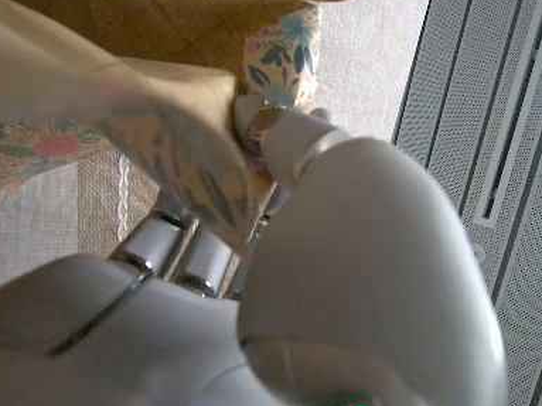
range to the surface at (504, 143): 110 centimetres
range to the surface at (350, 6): 59 centimetres
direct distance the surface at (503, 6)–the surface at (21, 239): 160 centimetres
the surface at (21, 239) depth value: 41 centimetres
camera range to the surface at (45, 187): 42 centimetres
